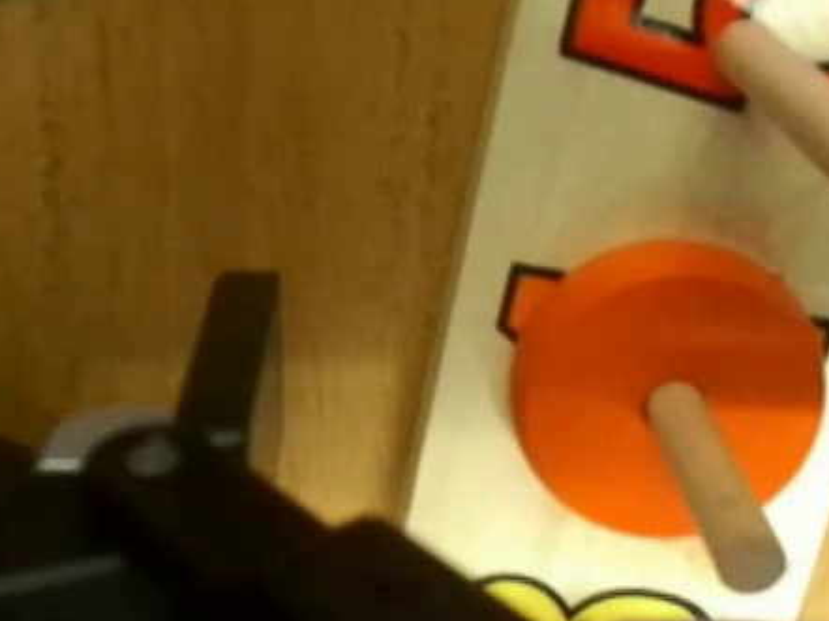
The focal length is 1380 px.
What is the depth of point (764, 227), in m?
0.17
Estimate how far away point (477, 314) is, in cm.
17.7
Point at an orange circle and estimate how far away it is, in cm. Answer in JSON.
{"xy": [668, 312], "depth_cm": 16.4}
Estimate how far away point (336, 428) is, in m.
0.19
